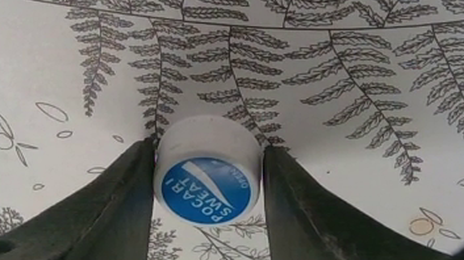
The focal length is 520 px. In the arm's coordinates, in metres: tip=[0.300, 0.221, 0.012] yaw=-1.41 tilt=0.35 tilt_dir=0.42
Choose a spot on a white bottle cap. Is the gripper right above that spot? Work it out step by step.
White bottle cap: at (207, 176)
Where the gripper would land: (208, 154)
Gap right in the image: about 0.001 m
Gap up in the image: about 0.003 m
Image right, in the arm's axes = (cos(yaw), sin(yaw)) = (cos(-1.41), sin(-1.41)) = (0.160, -0.987)
Image up, in the arm's axes = (-sin(yaw), cos(yaw)) = (0.987, 0.160)
Move = gap right * image right + gap up * image up = 0.001 * (0.160, -0.987) + 0.003 * (0.987, 0.160) = (0.003, -0.001) m
New position = tip + move = (0.300, 0.221) + (0.003, -0.001) = (0.303, 0.220) m
Length of the move = sqrt(0.003^2 + (-0.001)^2) = 0.003 m
Lined up (within 0.02 m)? 0.003 < 0.02, so yes
